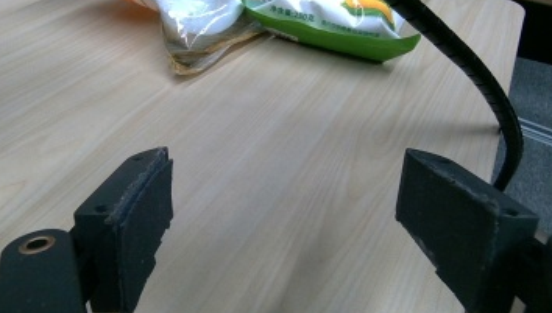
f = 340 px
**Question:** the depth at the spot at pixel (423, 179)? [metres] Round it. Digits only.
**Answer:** 0.09

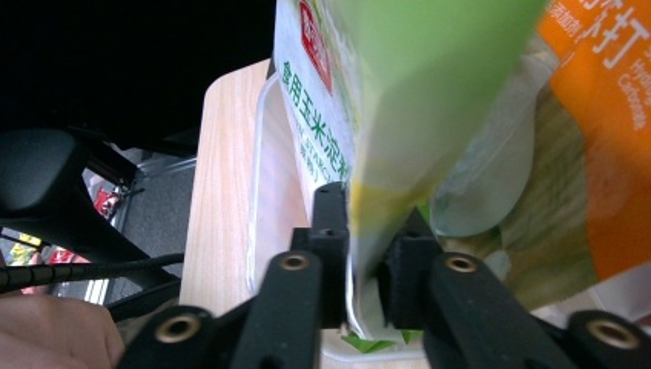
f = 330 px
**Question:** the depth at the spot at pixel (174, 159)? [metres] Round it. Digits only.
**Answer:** 1.27

